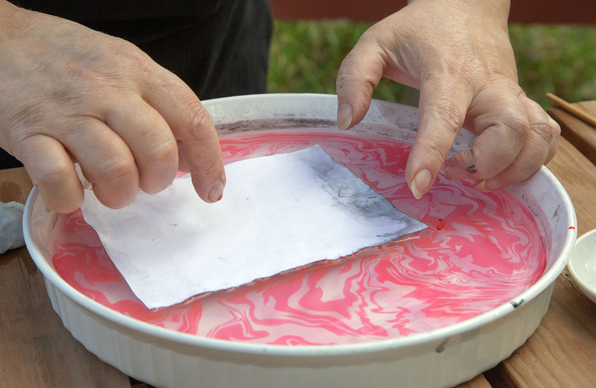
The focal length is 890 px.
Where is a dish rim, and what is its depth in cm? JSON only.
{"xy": [306, 348], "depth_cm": 38.5}
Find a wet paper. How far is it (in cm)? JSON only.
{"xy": [243, 226], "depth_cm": 49.8}
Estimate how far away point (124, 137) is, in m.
0.443
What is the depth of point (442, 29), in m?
0.564
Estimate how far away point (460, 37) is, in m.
0.562
